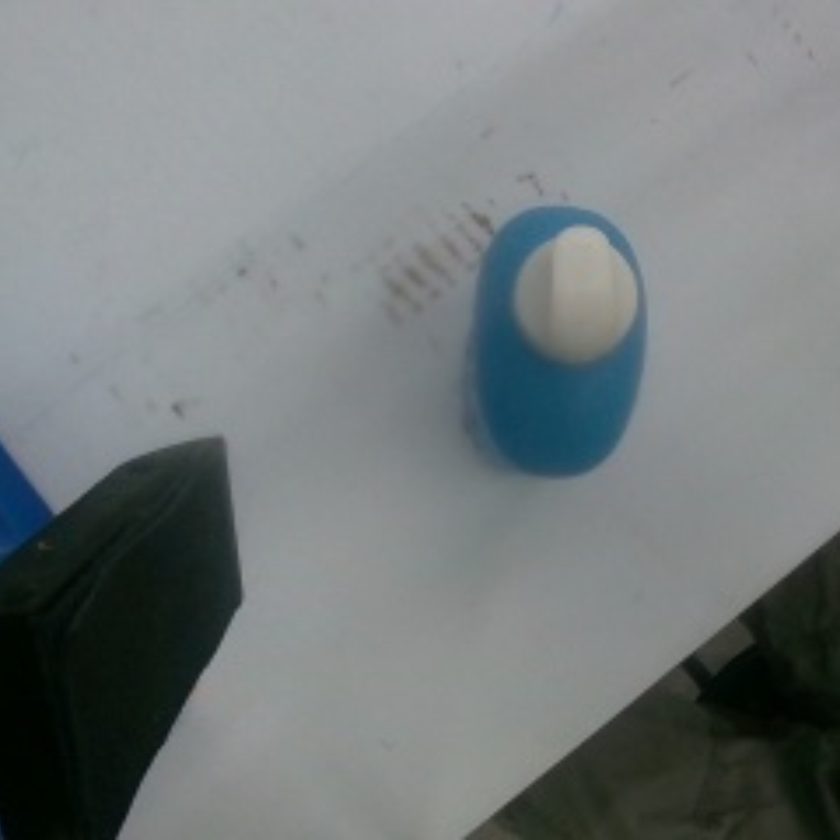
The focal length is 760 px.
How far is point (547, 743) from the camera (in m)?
0.383
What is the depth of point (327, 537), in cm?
38.2
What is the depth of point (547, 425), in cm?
22.3
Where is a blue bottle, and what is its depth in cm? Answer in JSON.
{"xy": [558, 302], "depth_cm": 19.5}
